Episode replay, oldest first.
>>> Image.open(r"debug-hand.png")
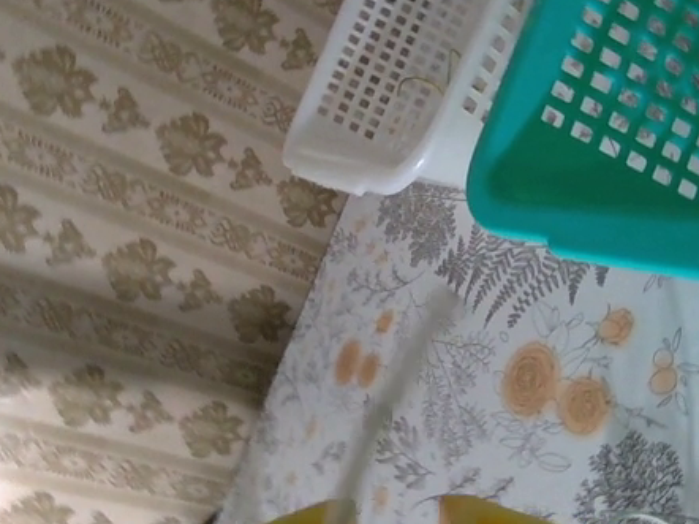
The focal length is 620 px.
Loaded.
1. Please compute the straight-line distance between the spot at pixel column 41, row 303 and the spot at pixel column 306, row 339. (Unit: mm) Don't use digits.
Two hundred sixty-four millimetres
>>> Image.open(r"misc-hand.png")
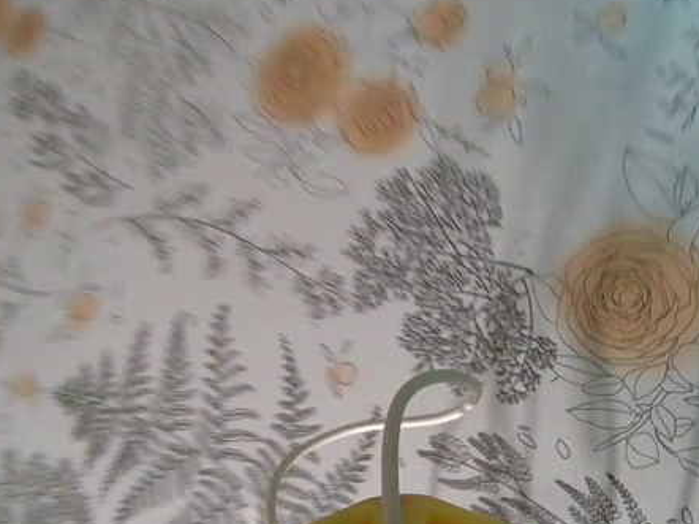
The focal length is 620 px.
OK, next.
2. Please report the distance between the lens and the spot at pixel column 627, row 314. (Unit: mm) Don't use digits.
One hundred sixty-eight millimetres
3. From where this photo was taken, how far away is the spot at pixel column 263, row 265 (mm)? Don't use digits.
Two hundred twenty-seven millimetres
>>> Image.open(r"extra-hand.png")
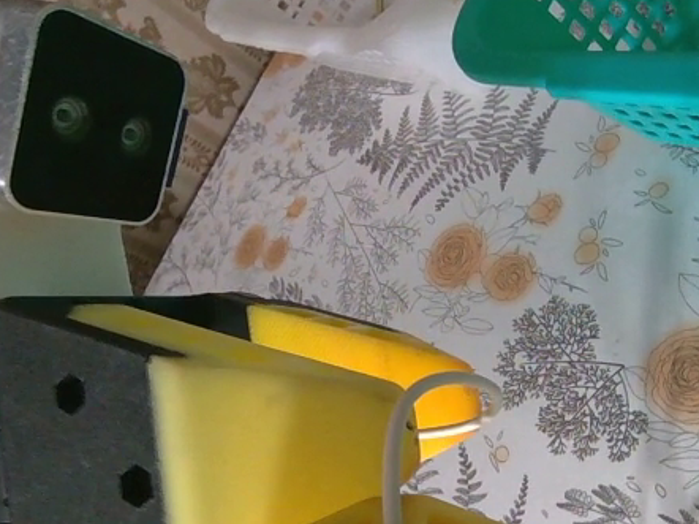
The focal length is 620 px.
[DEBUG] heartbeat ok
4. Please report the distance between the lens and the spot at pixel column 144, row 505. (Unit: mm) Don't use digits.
Eighty-five millimetres
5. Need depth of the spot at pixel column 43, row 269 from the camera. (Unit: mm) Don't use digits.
One hundred forty-eight millimetres
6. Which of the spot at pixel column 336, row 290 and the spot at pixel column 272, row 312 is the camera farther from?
The spot at pixel column 336, row 290
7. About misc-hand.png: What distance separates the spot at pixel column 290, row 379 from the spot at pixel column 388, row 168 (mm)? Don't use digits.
Seventy-nine millimetres
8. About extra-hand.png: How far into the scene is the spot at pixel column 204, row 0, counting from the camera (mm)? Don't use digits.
Six hundred sixty-one millimetres
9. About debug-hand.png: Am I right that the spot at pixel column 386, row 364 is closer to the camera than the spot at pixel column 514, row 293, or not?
No
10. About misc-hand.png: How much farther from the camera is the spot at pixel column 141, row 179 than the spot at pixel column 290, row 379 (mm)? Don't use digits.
Fifty-five millimetres
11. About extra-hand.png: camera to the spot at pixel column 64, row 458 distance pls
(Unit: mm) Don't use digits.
Ninety-five millimetres
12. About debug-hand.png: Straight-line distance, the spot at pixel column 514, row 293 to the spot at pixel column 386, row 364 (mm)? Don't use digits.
One hundred thirty-one millimetres
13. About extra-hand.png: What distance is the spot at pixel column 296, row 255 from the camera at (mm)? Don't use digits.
Four hundred fifty-eight millimetres
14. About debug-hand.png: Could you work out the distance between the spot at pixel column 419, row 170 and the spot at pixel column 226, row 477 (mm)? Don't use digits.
Five hundred forty-eight millimetres
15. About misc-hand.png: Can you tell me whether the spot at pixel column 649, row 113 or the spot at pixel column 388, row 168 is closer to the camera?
The spot at pixel column 649, row 113
